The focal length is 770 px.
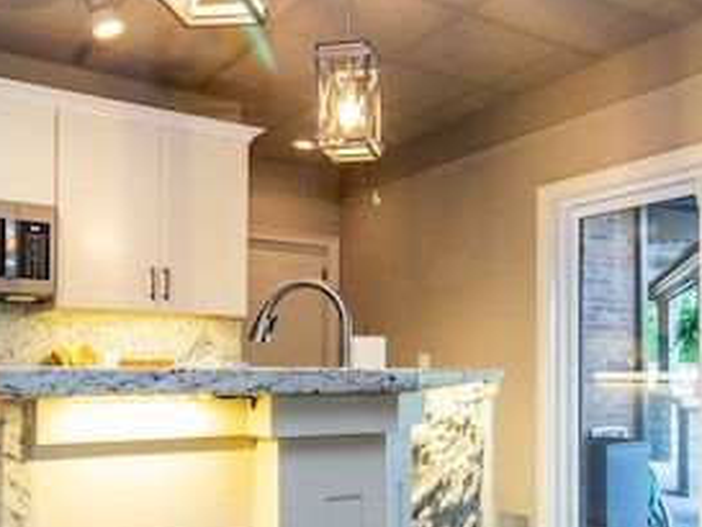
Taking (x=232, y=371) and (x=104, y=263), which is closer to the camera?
(x=232, y=371)

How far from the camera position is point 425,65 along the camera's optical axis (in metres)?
4.11

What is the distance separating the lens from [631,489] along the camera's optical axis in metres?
3.73

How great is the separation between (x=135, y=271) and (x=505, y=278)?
2.02 m

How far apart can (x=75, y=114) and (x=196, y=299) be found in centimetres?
108

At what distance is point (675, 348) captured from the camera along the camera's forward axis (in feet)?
11.7

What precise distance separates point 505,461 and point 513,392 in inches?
16.0

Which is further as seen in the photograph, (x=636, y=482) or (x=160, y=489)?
(x=636, y=482)

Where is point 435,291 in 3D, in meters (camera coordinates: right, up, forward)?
(0.56, -0.20, 4.97)

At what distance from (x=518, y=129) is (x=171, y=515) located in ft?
12.4

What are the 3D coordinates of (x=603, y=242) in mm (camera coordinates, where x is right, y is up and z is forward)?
(1335, 98, 4019)

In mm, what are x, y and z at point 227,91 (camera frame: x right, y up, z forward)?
(-678, 944, 4671)

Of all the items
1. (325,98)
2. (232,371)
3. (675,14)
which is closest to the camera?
(232,371)

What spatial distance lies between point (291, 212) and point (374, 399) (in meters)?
4.81

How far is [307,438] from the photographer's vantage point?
1075mm

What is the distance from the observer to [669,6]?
338cm

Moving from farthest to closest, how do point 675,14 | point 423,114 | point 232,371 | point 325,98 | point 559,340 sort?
point 423,114 > point 559,340 > point 675,14 > point 325,98 > point 232,371

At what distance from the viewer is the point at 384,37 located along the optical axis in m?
3.80

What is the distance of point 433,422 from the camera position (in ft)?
5.74

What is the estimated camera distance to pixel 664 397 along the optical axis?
358cm

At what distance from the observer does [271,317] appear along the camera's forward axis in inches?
66.5

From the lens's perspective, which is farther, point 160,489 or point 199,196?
point 199,196

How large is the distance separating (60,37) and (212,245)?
3.97ft
